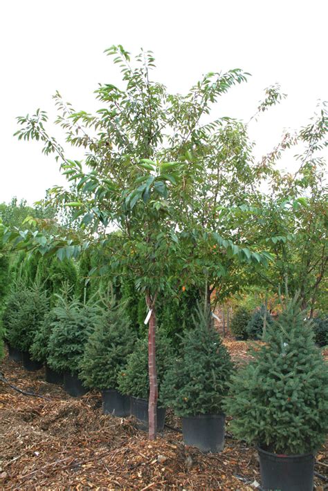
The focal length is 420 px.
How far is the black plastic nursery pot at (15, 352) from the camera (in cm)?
835.2
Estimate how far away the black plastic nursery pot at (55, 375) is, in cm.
668.0
